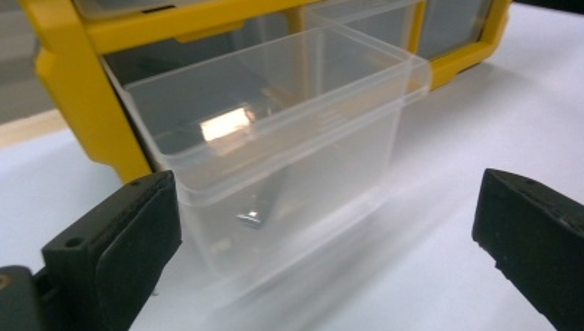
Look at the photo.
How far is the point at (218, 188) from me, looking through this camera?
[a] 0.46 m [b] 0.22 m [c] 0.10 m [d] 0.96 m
[c]
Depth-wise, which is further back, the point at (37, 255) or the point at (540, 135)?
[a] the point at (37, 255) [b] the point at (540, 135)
[b]
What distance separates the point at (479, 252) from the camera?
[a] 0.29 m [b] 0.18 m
[b]
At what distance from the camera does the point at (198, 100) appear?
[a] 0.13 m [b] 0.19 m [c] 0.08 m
[b]
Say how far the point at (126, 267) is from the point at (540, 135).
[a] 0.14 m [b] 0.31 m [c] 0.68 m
[b]
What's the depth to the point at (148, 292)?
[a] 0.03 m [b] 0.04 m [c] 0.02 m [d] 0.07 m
[d]
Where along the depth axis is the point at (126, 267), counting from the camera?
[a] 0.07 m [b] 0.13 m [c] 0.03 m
[a]
